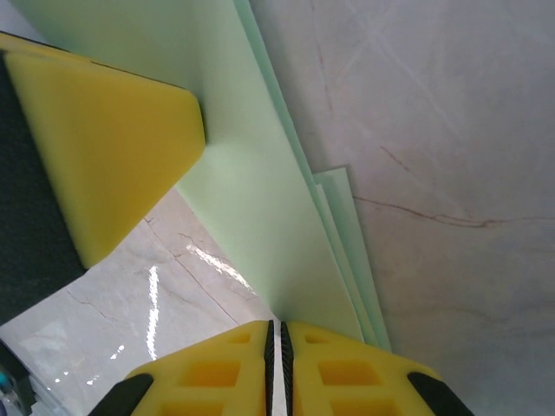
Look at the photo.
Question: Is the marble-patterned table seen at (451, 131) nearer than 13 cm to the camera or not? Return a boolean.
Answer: true

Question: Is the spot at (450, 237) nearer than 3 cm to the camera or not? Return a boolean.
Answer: false

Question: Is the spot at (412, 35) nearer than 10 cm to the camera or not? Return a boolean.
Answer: true

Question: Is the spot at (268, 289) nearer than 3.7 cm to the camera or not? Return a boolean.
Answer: false

